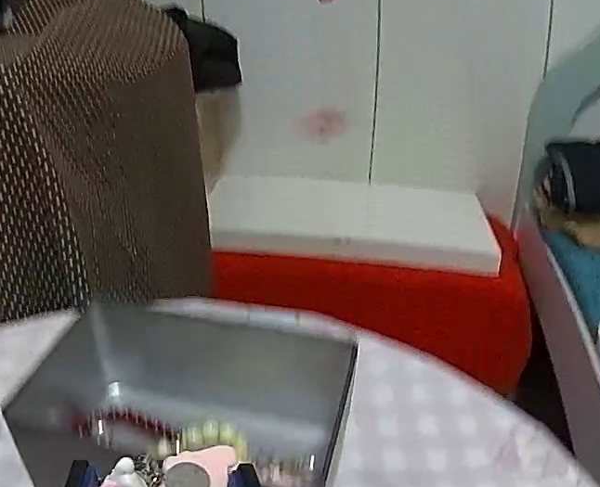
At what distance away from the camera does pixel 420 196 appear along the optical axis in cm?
133.4

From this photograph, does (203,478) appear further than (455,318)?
No

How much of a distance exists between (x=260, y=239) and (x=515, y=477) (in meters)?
0.91

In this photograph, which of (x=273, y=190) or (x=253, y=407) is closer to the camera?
(x=253, y=407)

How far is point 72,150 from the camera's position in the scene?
0.68m

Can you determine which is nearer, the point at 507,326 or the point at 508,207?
the point at 507,326

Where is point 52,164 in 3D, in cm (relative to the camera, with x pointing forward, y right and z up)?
(62.0, -28.1, 9.9)

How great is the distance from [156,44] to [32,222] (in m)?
0.39

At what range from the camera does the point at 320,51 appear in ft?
4.13

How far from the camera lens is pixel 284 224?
1180 mm

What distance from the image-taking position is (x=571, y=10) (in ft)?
3.72

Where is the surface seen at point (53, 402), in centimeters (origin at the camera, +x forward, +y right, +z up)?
(25.4, -11.9, -7.7)

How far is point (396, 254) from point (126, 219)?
55.1 centimetres

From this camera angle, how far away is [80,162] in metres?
0.70

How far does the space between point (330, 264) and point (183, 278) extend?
29.4 cm

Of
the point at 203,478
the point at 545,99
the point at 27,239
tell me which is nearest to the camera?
the point at 203,478

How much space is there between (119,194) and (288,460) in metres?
0.60

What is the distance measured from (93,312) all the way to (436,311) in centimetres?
94.1

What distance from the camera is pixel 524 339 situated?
114.8 centimetres

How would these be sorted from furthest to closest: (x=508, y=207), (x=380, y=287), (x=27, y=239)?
1. (x=508, y=207)
2. (x=380, y=287)
3. (x=27, y=239)

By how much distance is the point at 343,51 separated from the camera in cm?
125.7

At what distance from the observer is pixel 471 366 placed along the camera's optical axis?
47.12 inches

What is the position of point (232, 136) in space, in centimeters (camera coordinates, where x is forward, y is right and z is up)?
(137.5, -15.5, 26.0)
